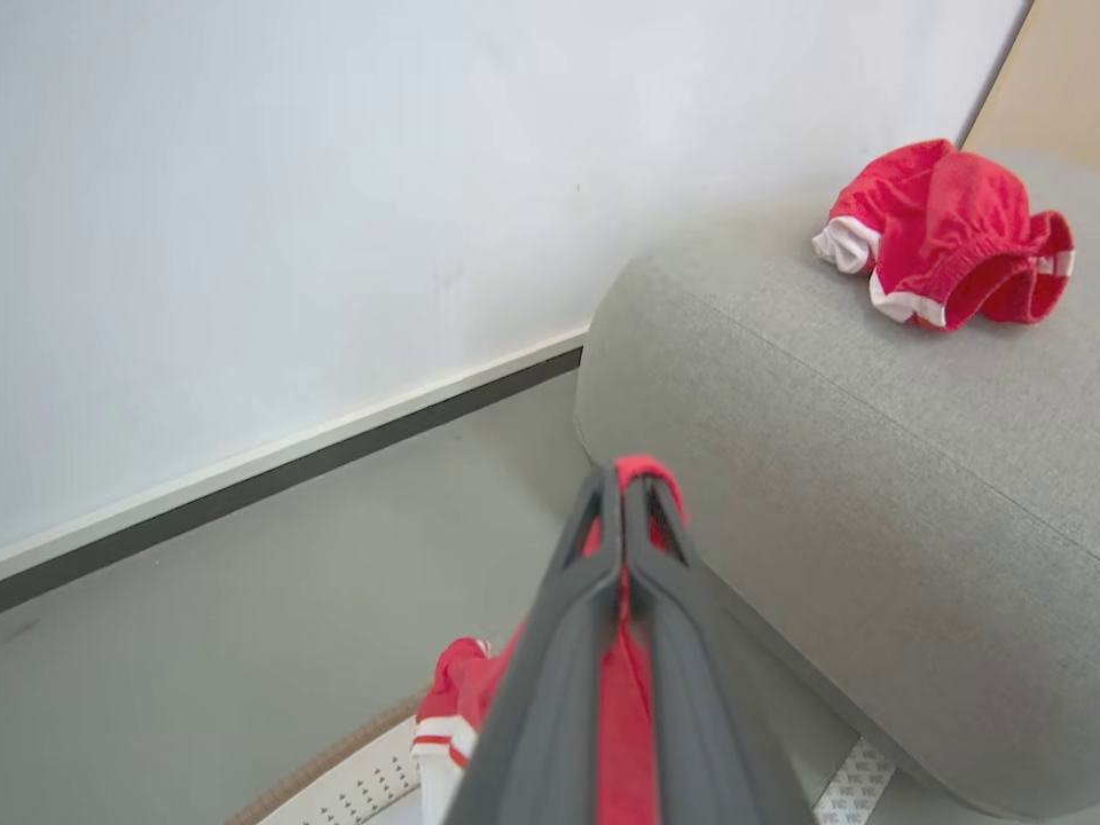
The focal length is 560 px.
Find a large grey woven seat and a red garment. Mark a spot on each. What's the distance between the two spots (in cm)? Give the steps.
Large grey woven seat: pixel (989, 496), depth ~ 35.0 cm
Red garment: pixel (933, 221), depth ~ 38.4 cm
Difference across the image ~ 18.9 cm
Depth difference = 38.4 - 35.0 = 3.4 cm
Straight-line distance = sqrt(difference across the image**2 + depth difference**2) = sqrt(18.9**2 + 3.4**2) = 19.2 cm
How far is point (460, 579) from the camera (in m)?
0.609
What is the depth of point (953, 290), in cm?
39.1
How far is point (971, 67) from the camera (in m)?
1.202
